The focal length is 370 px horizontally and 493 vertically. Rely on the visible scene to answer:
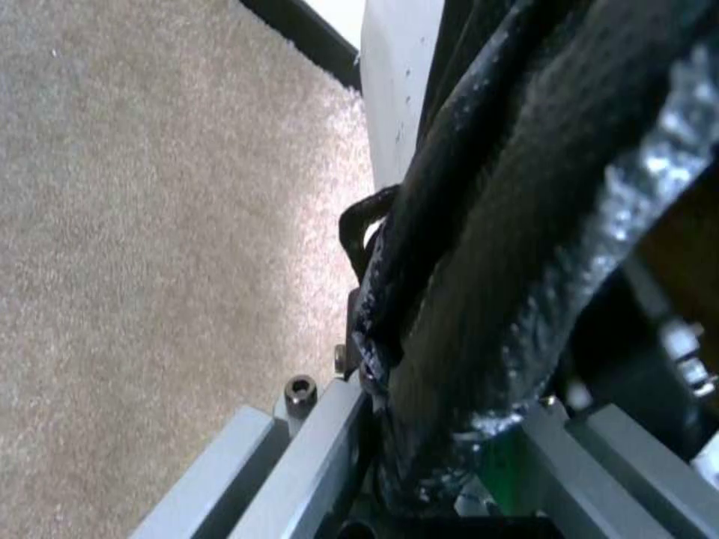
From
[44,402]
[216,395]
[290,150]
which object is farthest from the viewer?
[290,150]

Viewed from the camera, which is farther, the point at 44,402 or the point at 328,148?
the point at 328,148

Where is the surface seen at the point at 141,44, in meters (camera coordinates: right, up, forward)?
(-0.225, 0.178, 0.374)

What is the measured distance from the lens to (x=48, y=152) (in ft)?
1.029

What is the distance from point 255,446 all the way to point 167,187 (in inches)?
13.73

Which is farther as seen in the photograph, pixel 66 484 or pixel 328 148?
pixel 328 148

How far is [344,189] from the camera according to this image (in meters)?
0.521

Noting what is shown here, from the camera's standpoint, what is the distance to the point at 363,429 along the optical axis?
0.306ft

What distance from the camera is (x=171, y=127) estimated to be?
38.3 centimetres

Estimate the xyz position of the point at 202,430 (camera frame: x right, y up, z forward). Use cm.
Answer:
(-15.4, -11.6, 36.0)

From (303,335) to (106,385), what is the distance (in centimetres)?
20.1

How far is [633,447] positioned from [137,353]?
1.208 ft

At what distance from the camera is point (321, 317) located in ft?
1.527

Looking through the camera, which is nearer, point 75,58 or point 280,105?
point 75,58

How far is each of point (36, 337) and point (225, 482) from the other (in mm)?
320

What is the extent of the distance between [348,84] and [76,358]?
0.428 meters

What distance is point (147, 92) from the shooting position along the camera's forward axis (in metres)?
0.372

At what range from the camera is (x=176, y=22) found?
40.2cm

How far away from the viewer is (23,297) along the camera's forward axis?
0.291 m

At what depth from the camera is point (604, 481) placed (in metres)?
0.071

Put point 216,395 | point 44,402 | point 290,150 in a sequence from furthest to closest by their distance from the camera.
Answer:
1. point 290,150
2. point 216,395
3. point 44,402

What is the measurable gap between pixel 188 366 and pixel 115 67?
233 millimetres

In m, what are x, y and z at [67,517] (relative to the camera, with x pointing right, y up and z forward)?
(-0.232, -0.146, 0.289)
